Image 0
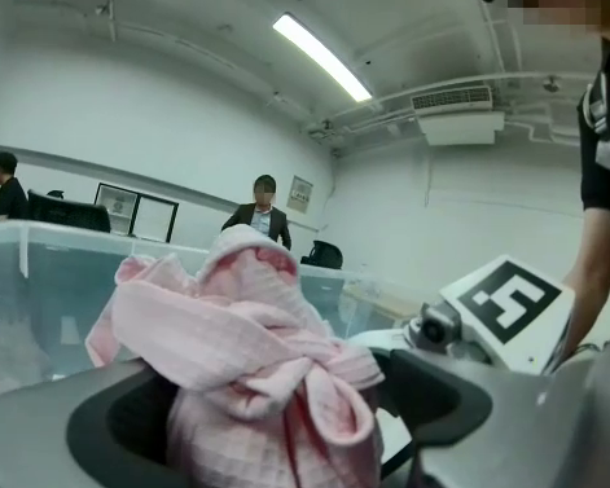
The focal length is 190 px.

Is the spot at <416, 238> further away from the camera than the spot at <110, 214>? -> Yes.
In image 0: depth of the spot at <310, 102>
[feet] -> 8.3 feet, roughly.
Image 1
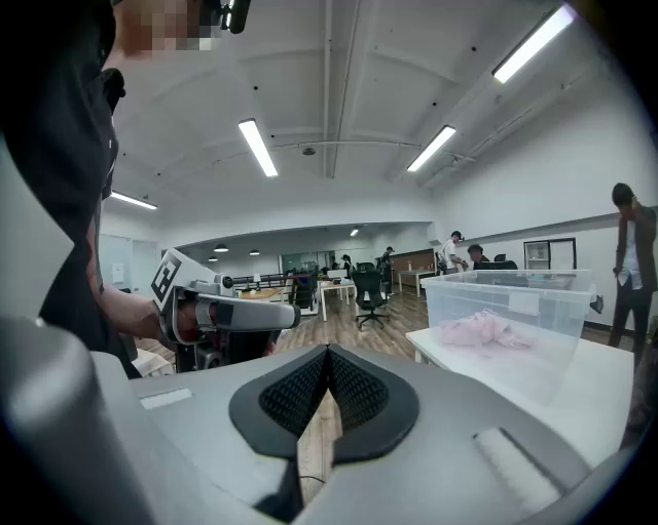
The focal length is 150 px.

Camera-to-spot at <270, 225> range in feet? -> 11.2 feet or so.
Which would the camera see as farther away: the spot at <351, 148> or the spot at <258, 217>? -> The spot at <258, 217> is further away.
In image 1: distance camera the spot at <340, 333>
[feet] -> Around 8.1 feet.
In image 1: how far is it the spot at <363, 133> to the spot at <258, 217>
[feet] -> Best guess: 9.3 feet.
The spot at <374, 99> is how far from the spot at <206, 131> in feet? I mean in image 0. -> About 7.0 feet.
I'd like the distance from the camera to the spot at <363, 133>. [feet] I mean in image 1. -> 7.4 feet, roughly.
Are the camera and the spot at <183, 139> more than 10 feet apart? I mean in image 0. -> No.
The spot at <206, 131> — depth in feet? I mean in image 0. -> Approximately 7.0 feet.
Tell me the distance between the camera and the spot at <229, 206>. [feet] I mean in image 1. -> The camera is 10.9 feet from the spot at <229, 206>.
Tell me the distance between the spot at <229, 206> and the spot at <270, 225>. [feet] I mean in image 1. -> Somewhere around 4.0 feet.
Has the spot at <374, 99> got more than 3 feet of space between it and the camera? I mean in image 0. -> Yes.
